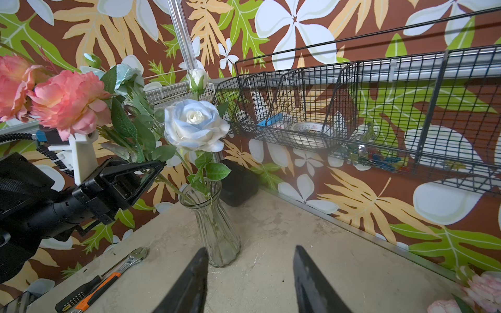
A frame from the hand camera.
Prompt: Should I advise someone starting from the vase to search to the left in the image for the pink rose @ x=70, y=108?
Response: yes

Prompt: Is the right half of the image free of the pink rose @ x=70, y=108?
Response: yes

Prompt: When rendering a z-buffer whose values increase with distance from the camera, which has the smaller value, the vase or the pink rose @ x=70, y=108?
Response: the pink rose

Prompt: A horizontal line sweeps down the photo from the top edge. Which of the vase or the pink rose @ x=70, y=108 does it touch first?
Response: the pink rose

